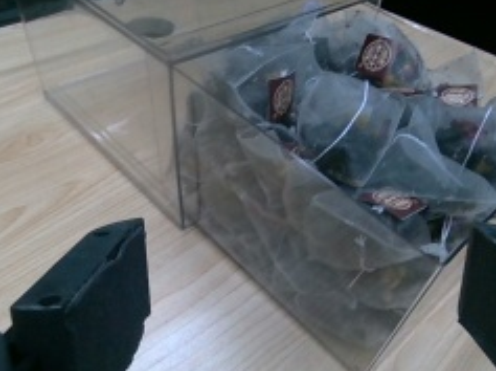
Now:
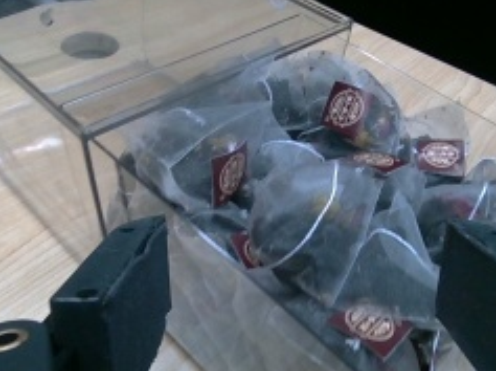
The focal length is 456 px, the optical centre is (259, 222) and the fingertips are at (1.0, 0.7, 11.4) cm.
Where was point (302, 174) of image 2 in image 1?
[338, 94]
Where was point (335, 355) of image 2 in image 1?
[365, 210]
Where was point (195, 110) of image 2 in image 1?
[254, 47]
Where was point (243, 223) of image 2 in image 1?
[291, 133]
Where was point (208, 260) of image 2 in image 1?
[264, 156]
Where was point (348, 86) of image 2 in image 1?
[378, 37]
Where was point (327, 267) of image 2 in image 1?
[358, 160]
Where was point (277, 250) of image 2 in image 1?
[318, 146]
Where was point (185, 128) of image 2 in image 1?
[246, 61]
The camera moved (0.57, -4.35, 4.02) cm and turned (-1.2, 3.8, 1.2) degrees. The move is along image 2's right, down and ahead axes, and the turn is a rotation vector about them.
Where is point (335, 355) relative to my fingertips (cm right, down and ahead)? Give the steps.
Match in image 1: (365, 210)
Lens distortion: small
Corrected for the turn = (365, 210) rotated by (1.2, -3.8, -1.2) degrees = (333, 199)
Shift in y = 199 - 355 = -156 px
Pixels from centre = 199 - 222 = -23 px
Depth = (focal length * move down - pixels from centre * move ahead) / shift = (456 * (-4.35) - (-23) * 4.02) / (-156) = (-1983.6 - (-92.46)) / (-156) = -1891.14 / (-156) = 12.1 cm
Right of the camera = (x - centre x) * depth / focal length = (335 - 259) * 12.1 / 456 = 2.0 cm
Down from the camera = (y - centre y) * depth / focal length = (355 - 222) * 12.1 / 456 = 3.5 cm
Offset = (right, down, depth) - fingertips = (2.0, 3.5, 12.1) - (1.0, 0.7, 11.4) = (1.0, 2.8, 0.7) cm
Is that point where the fingertips would close? no
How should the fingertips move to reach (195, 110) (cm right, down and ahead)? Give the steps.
Match in image 1: (254, 47)
Lens distortion: small
Corrected for the turn = (254, 47) rotated by (1.2, -3.8, -1.2) degrees = (220, 36)
Shift in y = 36 - 110 = -74 px
Pixels from centre = 36 - 222 = -186 px
Depth = (focal length * move down - pixels from centre * move ahead) / shift = (456 * (-4.35) - (-186) * 4.02) / (-74) = (-1983.6 - (-747.72)) / (-74) = -1235.88 / (-74) = 16.7 cm
Right of the camera = (x - centre x) * depth / focal length = (195 - 259) * 16.7 / 456 = -2.3 cm
Down from the camera = (y - centre y) * depth / focal length = (110 - 222) * 16.7 / 456 = -4.1 cm
Offset = (right, down, depth) - fingertips = (-2.3, -4.1, 16.7) - (1.0, 0.7, 11.4) = (-3.3, -4.8, 5.3) cm
Is that point where the fingertips would close? no
